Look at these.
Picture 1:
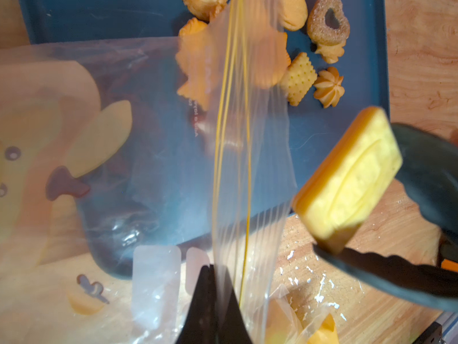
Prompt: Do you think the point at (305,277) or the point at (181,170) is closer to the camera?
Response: The point at (181,170).

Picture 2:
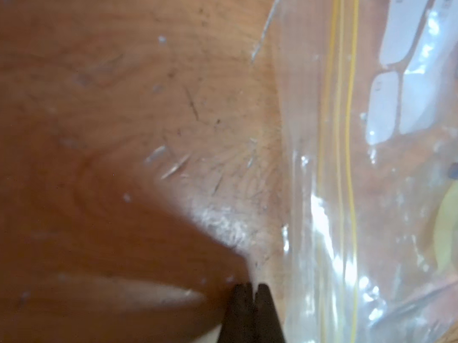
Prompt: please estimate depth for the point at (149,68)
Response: Roughly 6.5 cm.

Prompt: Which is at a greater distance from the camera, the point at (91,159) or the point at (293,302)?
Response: The point at (293,302).

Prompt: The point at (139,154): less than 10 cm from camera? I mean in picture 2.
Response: Yes.

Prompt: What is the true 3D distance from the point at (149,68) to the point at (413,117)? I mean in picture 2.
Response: Roughly 10.4 cm.

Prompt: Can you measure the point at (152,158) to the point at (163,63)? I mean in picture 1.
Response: Roughly 6.9 cm.

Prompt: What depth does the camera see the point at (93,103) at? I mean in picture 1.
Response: Roughly 12.8 cm.

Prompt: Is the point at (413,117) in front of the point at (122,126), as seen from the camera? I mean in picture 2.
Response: No.

